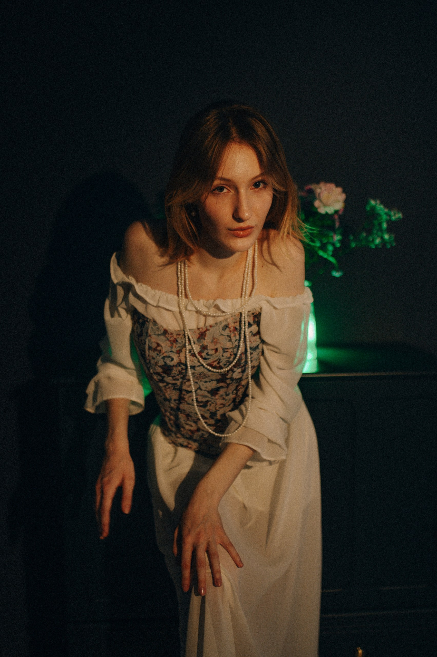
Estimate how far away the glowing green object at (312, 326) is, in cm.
156.0
